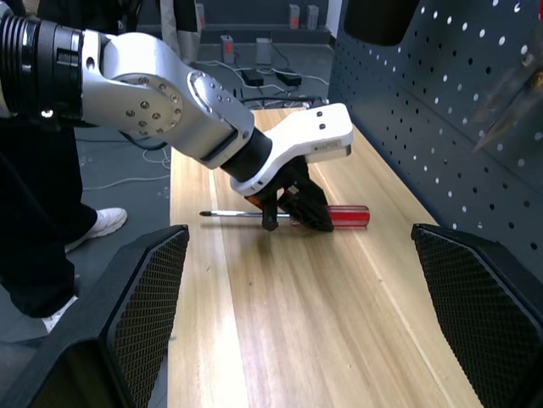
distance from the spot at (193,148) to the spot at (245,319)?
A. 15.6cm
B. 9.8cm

A

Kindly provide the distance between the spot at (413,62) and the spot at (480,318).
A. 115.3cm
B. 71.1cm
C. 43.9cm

C

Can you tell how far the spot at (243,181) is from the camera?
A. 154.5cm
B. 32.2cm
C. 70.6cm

B

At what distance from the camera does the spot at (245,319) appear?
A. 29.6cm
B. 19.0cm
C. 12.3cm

A

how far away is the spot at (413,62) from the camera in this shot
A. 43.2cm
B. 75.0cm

A

